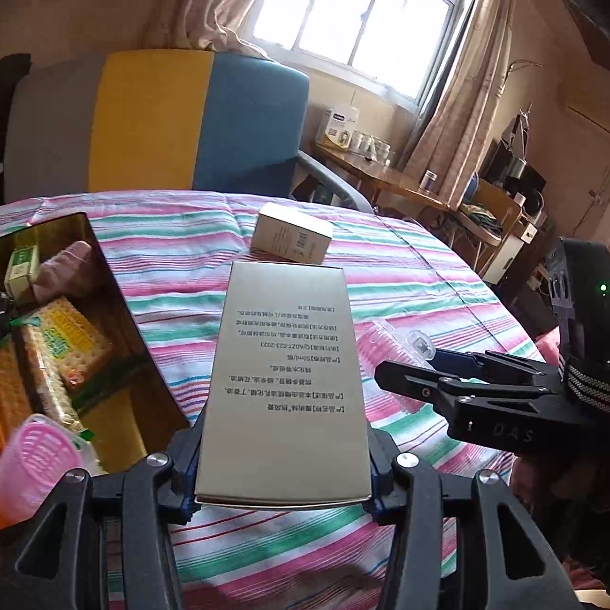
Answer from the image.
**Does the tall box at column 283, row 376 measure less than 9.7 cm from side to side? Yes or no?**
yes

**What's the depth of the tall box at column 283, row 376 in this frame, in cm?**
approximately 9 cm

